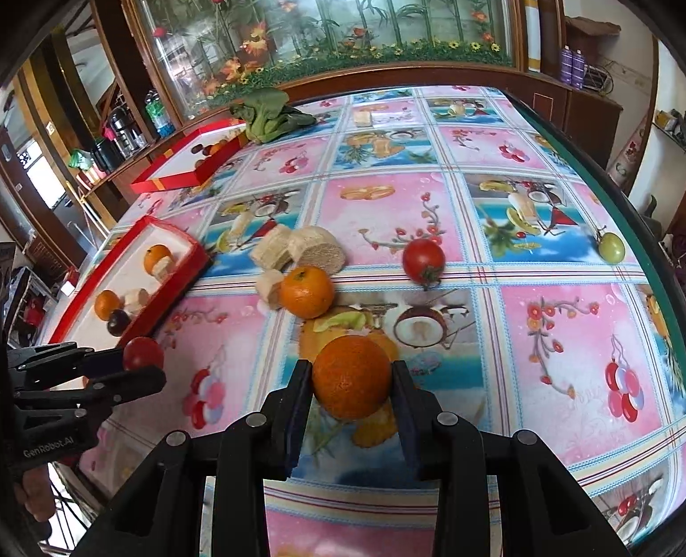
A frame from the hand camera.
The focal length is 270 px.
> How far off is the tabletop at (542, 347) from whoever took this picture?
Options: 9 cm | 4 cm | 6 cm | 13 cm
13 cm
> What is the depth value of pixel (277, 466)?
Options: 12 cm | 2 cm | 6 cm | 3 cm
6 cm
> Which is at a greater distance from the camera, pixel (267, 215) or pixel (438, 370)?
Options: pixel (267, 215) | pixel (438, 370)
pixel (267, 215)
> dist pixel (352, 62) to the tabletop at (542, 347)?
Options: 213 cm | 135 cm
135 cm
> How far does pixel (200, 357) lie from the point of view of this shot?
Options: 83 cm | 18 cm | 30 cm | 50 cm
18 cm
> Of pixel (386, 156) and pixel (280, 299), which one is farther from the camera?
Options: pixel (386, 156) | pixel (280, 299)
pixel (386, 156)
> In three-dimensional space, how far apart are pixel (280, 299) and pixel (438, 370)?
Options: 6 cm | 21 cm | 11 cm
11 cm
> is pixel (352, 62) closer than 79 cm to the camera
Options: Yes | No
No
